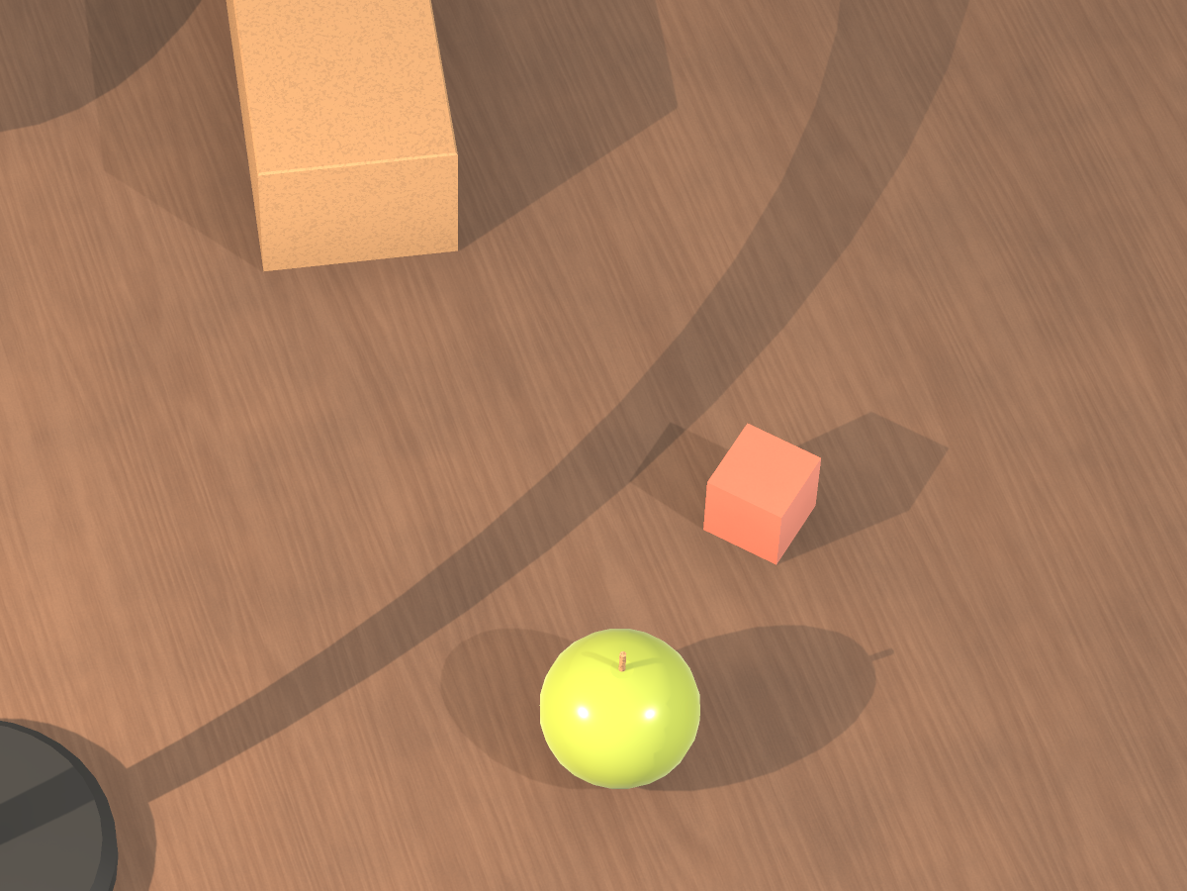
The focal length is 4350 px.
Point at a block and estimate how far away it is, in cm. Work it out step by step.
Position in the image: (762, 493)
Edges: (736, 544), (786, 442)
Size in pixels = sqrt((786 - 736)^2 + (544 - 442)^2) = 114 px
Real size: about 4.5 cm
Depth = focal length * real size / size in pixels = 4350 * 4.5 / 114 = 171.7 cm
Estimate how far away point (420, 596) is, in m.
1.686
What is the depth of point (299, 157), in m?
1.728
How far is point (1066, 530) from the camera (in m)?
1.712
